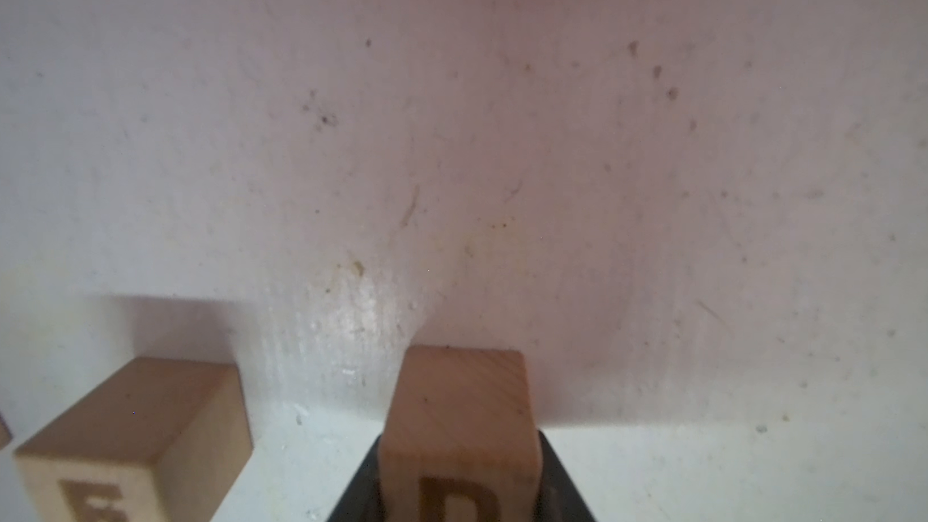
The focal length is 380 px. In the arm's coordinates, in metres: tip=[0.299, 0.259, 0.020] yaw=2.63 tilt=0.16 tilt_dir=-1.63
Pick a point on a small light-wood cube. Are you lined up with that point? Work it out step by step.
Small light-wood cube: pixel (132, 466)
Going straight down, the gripper lands at: (468, 453)
Error right in the picture ≈ -0.067 m
Error up in the picture ≈ 0.012 m (measured parallel to the ground, though from here the point appears below the landing spot)
Picture right, in the arm's axes = (cos(yaw), sin(yaw)) = (cos(2.63), sin(2.63)) = (-0.872, 0.490)
Picture up, in the arm's axes = (-sin(yaw), cos(yaw)) = (-0.490, -0.872)
Move = error right × picture right + error up × picture up = -0.067 × (-0.872, 0.490) + 0.012 × (-0.490, -0.872) = (0.053, -0.043) m
Goal = tip + move = (0.299, 0.259) + (0.053, -0.043) = (0.352, 0.216) m
Distance to move = √(0.053² + (-0.043)²) = 0.068 m
Lined up (within 0.02 m)? 0.068 ≥ 0.02, so no
